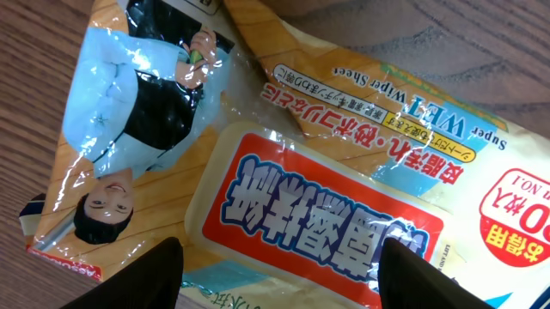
Wrist-cam up/down from the tool axis toward the packet seen at (293, 159): up
the packet seen at (293, 159) depth along approach from the fingertips: 2 centimetres
